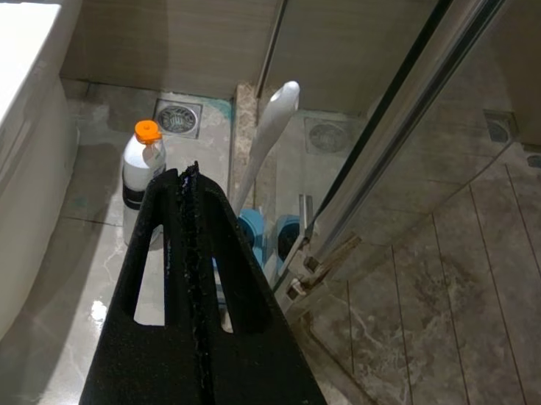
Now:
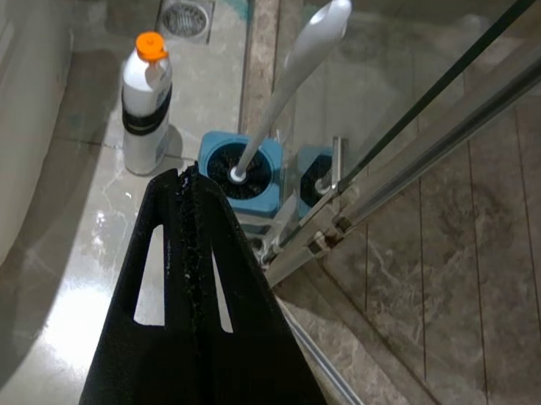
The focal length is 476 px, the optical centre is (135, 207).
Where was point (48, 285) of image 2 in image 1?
[51, 350]
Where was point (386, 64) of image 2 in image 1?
[331, 131]
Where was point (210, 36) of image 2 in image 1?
[199, 132]
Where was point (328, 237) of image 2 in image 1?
[303, 282]
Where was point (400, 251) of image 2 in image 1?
[381, 316]
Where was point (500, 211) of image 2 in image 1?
[469, 280]
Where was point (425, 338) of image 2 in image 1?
[413, 399]
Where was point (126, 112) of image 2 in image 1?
[126, 187]
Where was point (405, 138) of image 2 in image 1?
[346, 181]
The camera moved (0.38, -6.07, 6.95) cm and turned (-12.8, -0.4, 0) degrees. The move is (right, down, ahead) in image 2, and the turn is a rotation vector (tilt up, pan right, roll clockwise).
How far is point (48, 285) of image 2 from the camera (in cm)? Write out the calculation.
Match in image 1: (51, 350)
Lens distortion: small
Corrected for the turn = (51, 350) rotated by (12.8, 0.4, 0) degrees = (58, 240)
Disparity in y = 240 - 285 = -45 px
Pixels from centre = 240 - 207 = 33 px
Depth = (focal length · move down - pixels from centre · move ahead) / disparity = (476 · (-6.07) - 33 · 6.95) / (-45) = (-2889.32 - 229.35) / (-45) = -3118.67 / (-45) = 69.3 cm
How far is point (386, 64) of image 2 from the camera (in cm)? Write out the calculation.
Match in image 1: (331, 131)
Lens distortion: small
Corrected for the turn = (331, 131) rotated by (12.8, 0.4, 0) degrees = (348, 16)
Disparity in y = 16 - 64 = -48 px
Pixels from centre = 16 - 207 = -191 px
Depth = (focal length · move down - pixels from centre · move ahead) / disparity = (476 · (-6.07) - (-191) · 6.95) / (-48) = (-2889.32 - (-1327.45)) / (-48) = -1561.87 / (-48) = 32.5 cm
